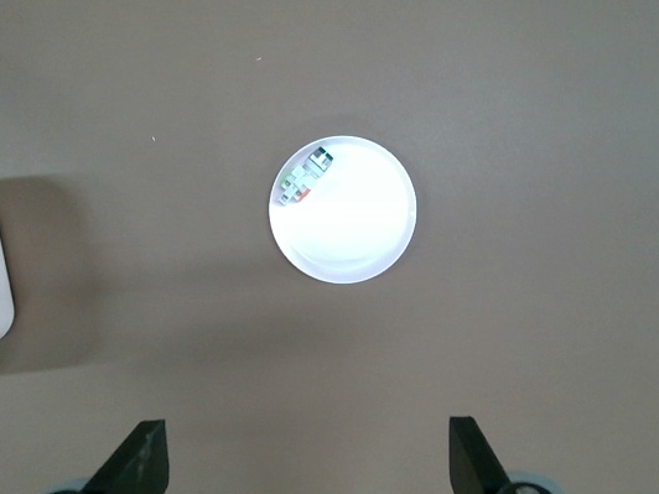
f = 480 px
From the viewpoint of this photo, the spot at pixel x=228, y=4 is 0.59 metres away.
The spot at pixel x=410, y=279 sits 0.62 metres from the camera.
The spot at pixel x=247, y=248 has a depth from the camera of 0.63 metres.
